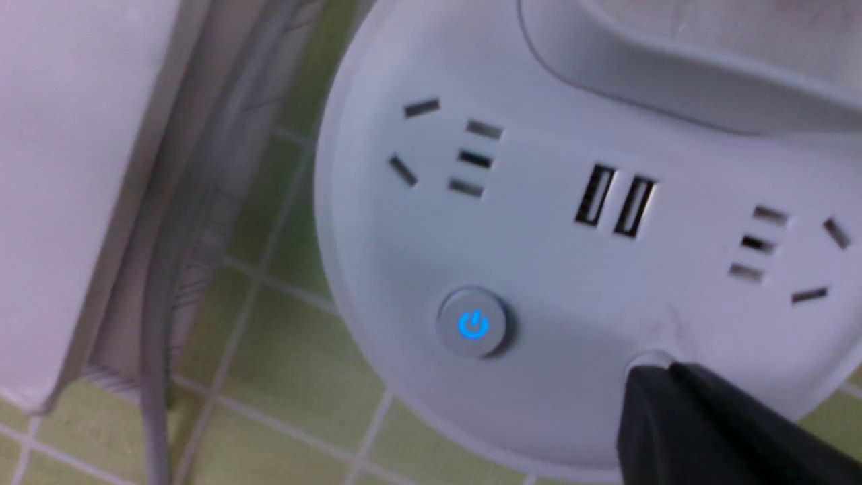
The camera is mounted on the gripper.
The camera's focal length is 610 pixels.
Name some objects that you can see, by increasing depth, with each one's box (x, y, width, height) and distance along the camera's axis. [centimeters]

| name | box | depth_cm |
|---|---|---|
| white round power strip | [316, 0, 546, 482] | 13.3 |
| gray cable | [141, 0, 157, 485] | 16.0 |

